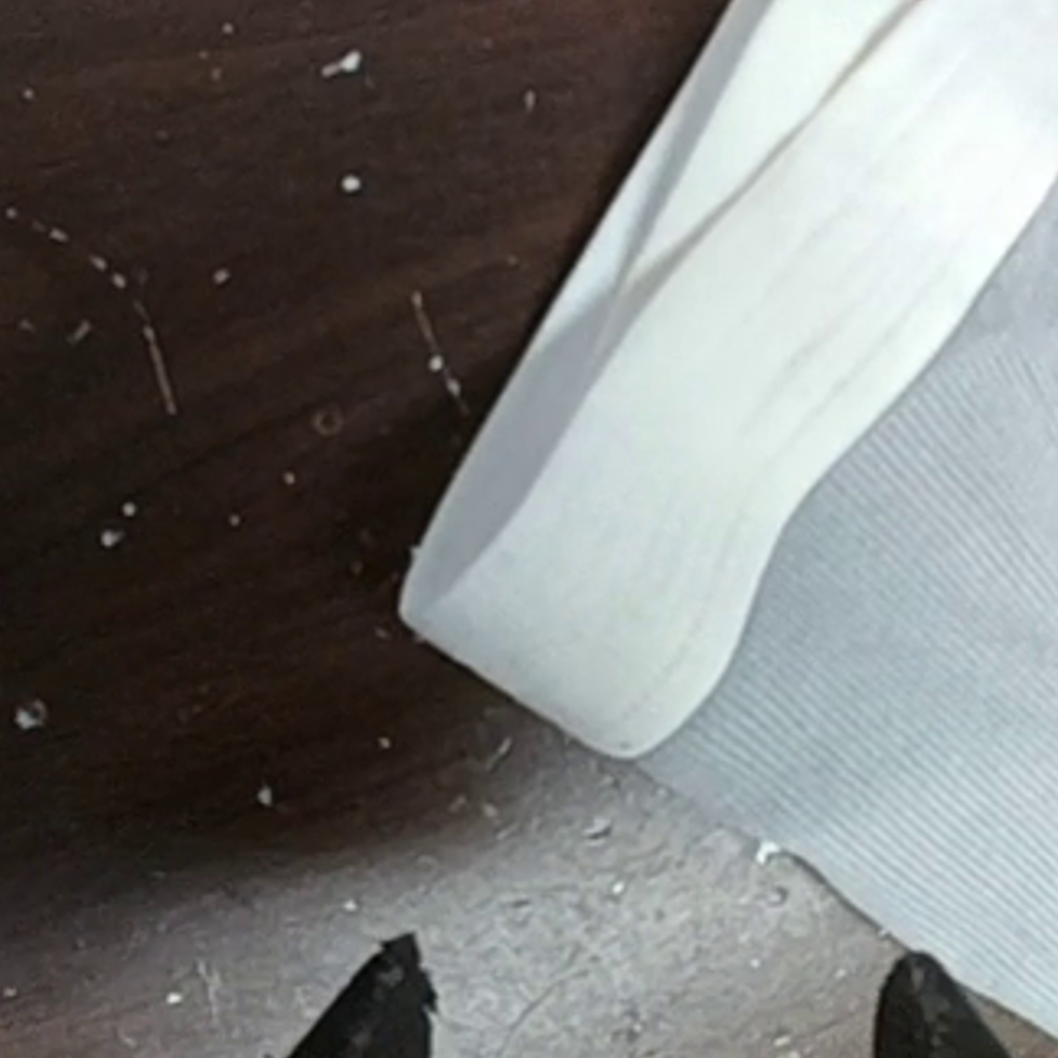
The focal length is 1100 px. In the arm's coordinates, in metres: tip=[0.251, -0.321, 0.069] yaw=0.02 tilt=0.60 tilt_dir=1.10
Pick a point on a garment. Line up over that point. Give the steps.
Garment: pixel (932, 491)
Spot straight below the gripper: (528, 843)
Error right in the image ≈ 0.059 m
Error up in the image ≈ 0.051 m
Image right, in the arm's axes = (cos(yaw), sin(yaw)) = (cos(0.02), sin(0.02)) = (1.000, 0.020)
Image up, in the arm's axes = (-sin(yaw), cos(yaw)) = (-0.020, 1.000)
Move = error right × image right + error up × image up = 0.059 × (1.000, 0.020) + 0.051 × (-0.020, 1.000) = (0.058, 0.052) m
Goal = tip + move = (0.251, -0.321) + (0.058, 0.052) = (0.309, -0.269) m
Length of the move = √(0.058² + 0.052²) = 0.078 m
Lined up before the move (within 0.02 m)? 0.078 ≥ 0.02, so no
